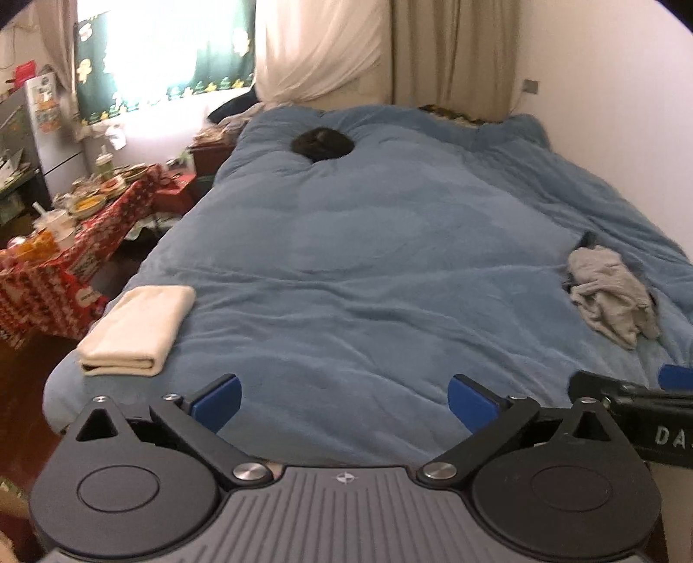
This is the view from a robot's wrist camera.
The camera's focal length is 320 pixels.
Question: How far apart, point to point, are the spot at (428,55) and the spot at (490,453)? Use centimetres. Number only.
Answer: 220.6

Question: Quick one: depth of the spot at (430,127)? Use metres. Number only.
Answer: 1.559

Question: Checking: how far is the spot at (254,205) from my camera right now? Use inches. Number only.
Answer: 35.0

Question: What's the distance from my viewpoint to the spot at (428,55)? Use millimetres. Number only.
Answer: 1537

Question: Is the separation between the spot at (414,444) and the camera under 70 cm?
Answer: Yes

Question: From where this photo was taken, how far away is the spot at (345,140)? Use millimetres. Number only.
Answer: 1397

